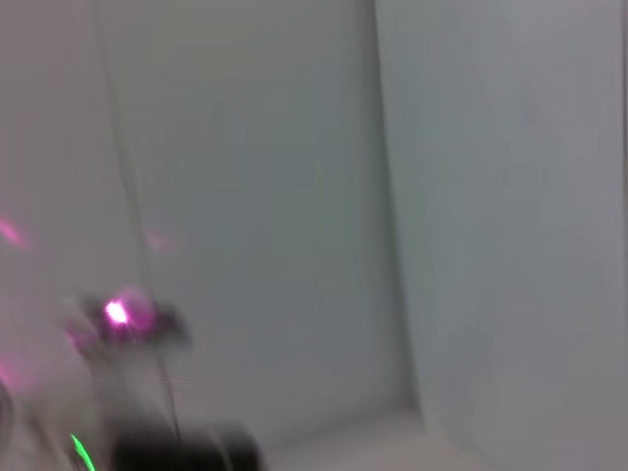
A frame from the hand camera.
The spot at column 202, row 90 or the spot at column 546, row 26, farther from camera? The spot at column 202, row 90
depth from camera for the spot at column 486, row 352 70.4 cm
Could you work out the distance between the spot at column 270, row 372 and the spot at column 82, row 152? 38.7 cm
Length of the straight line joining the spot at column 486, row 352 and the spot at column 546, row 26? 36.8 cm
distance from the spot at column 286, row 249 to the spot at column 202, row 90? 23.9 cm
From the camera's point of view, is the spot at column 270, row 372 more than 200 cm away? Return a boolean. False
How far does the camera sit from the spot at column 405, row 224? 80.6 cm
